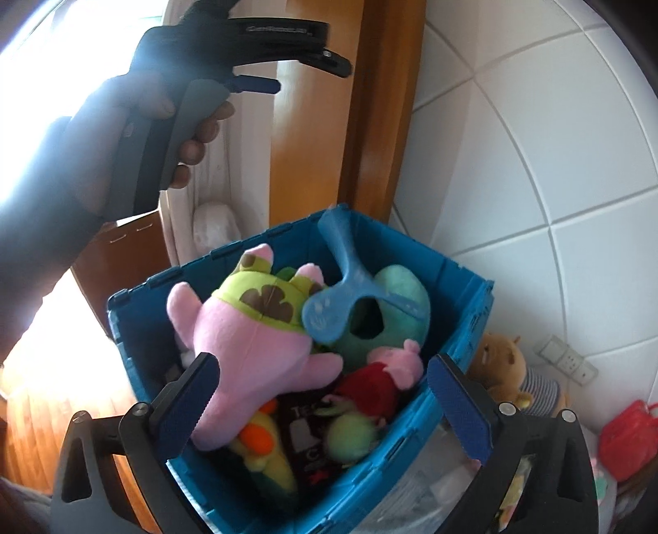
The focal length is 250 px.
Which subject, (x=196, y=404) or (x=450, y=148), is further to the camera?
(x=450, y=148)

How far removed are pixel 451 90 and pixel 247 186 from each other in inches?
42.22

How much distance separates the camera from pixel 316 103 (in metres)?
0.566

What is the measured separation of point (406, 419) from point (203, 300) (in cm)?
36.5

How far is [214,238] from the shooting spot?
3.695 feet

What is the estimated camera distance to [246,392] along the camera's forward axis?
252 millimetres

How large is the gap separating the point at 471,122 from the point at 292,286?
590mm

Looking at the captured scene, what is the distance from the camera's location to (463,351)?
0.292 m

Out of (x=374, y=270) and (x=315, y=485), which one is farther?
(x=374, y=270)

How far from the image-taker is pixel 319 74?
20.11 inches

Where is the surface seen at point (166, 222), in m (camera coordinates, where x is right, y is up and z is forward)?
(-0.814, 0.303, 1.105)

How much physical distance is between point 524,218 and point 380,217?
401mm

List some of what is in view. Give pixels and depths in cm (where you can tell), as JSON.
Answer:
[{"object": "boomerang", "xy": [341, 296]}, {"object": "green one-eyed plush", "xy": [349, 435], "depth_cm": 28.4}, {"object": "red bag", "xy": [629, 443]}, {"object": "brown bear", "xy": [505, 369], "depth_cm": 45.5}, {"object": "big pink plush", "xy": [247, 340], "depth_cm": 26.1}]

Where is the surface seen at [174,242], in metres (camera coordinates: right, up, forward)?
(-0.803, 0.205, 1.186)

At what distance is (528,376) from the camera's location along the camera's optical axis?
466mm

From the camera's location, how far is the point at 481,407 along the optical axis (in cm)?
6.6

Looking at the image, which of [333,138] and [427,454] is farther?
[333,138]

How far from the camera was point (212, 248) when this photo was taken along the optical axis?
44.98 inches
